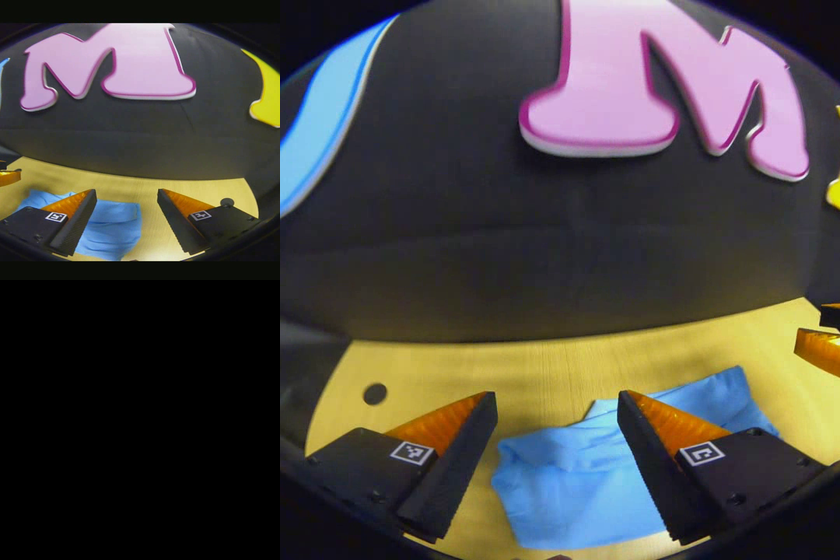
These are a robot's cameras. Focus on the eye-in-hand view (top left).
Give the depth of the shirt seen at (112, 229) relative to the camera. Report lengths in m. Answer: 0.220 m
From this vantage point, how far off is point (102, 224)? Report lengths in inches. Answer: 9.1 in
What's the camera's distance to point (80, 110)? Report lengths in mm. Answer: 244 mm
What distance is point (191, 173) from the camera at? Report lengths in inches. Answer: 14.4 in
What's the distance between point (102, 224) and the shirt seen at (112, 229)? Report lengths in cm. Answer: 3.1 cm
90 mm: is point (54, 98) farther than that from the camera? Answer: Yes
